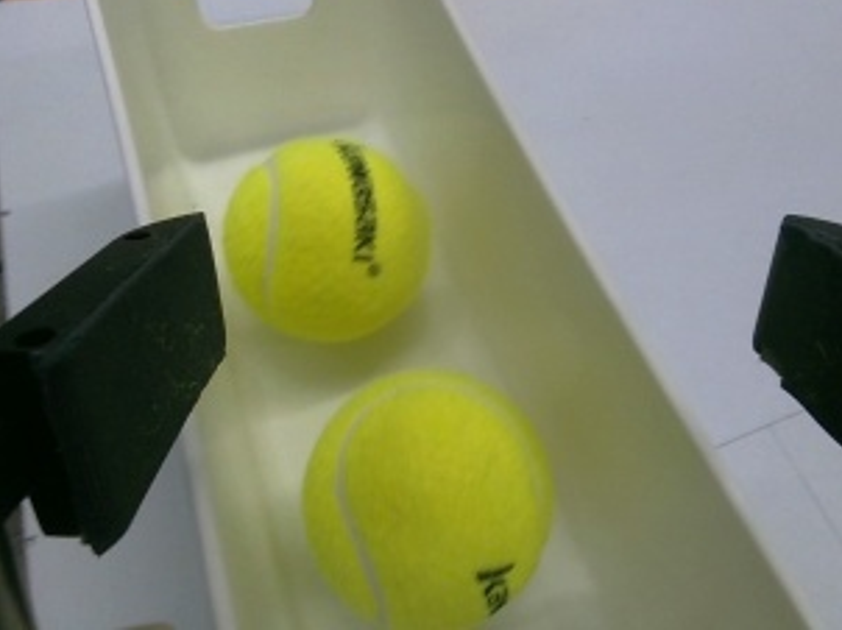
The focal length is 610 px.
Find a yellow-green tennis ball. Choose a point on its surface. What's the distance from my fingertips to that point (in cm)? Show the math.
Where the fingertips would meet: pixel (478, 269), depth ≈ 10.8 cm
Yellow-green tennis ball: pixel (427, 492), depth ≈ 14.2 cm
Ahead = object depth - fingertip depth = 14.2 - 10.8 = 3.4 cm
Right of the fingertips ≈ -1.0 cm
Down from the fingertips ≈ 5.1 cm
Straight-line distance = √(ahead² + right² + down²) = √(3.4² + (-1.0)² + 5.1²) = 6.2 cm
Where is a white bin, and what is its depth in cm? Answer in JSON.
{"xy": [355, 71], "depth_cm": 25.0}
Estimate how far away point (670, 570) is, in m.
0.14
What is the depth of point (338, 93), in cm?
25.6
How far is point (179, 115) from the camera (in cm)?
23.8
